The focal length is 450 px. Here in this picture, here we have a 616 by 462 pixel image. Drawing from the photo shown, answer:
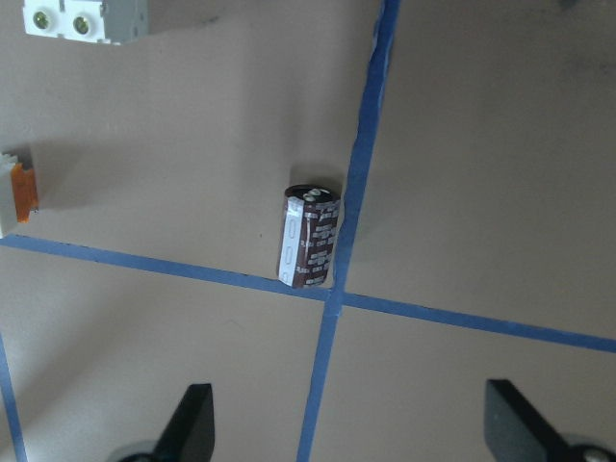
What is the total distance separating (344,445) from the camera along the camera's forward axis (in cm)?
33.6

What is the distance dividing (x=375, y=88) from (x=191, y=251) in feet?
0.482

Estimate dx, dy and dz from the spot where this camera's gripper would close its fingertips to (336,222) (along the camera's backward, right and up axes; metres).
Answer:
(-0.080, 0.001, 0.062)

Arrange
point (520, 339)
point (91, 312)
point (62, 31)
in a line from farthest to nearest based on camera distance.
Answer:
1. point (91, 312)
2. point (520, 339)
3. point (62, 31)

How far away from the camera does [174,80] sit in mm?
233

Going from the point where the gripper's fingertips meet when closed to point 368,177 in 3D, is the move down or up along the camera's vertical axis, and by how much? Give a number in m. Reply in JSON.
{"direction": "up", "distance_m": 0.087}

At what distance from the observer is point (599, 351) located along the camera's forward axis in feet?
0.912

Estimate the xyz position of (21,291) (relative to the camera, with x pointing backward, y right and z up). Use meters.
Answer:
(-0.304, -0.199, -0.042)

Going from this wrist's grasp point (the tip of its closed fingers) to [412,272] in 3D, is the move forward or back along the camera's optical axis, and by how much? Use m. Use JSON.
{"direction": "forward", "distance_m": 0.107}

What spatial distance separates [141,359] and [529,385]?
0.268m

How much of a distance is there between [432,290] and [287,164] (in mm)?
116

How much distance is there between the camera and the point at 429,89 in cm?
22.2

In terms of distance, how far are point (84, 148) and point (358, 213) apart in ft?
0.530

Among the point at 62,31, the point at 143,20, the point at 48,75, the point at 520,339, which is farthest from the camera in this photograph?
the point at 520,339

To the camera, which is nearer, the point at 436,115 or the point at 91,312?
the point at 436,115

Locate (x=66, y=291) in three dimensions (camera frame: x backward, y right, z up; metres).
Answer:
(-0.300, -0.165, -0.041)

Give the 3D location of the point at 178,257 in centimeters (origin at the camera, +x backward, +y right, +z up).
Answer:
(-28.0, -8.4, -1.7)

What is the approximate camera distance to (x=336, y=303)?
0.282m

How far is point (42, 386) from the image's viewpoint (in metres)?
0.341

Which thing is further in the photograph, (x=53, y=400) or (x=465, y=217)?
(x=53, y=400)

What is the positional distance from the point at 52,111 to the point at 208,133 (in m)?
0.089

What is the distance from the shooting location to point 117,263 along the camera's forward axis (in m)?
0.286

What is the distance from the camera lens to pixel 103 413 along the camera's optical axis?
1.140 ft

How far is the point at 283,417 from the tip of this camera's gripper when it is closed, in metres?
0.190

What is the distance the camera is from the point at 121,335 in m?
0.312

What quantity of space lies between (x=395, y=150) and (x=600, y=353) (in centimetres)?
18.6

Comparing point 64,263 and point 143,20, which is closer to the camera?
point 143,20
